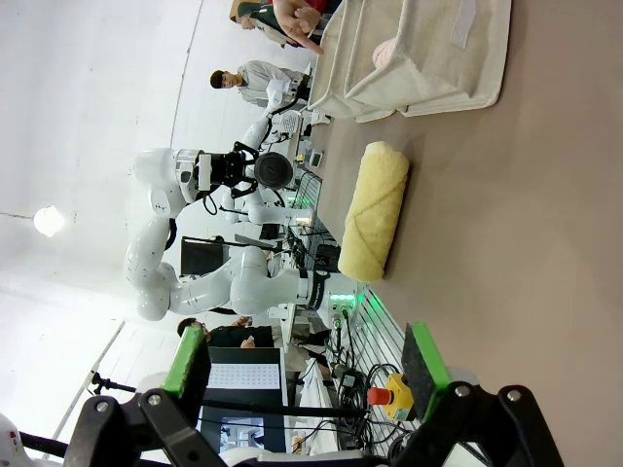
<question>Report the point-to-point distance between the yellow towel located at (x=375, y=209) and pixel (x=550, y=212). (Unit: feet) No need to be exact. Digits only.</question>
<answer>1</answer>
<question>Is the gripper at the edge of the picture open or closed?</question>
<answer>The gripper is open, with a wide gap between its fingers.</answer>
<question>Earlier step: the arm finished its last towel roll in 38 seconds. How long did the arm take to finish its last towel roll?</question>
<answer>It took 38 seconds.</answer>
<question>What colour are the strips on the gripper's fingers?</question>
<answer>The strips on the gripper's fingers are bright green.</answer>
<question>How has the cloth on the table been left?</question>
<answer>Rolled up</answer>
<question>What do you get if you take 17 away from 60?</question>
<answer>43</answer>
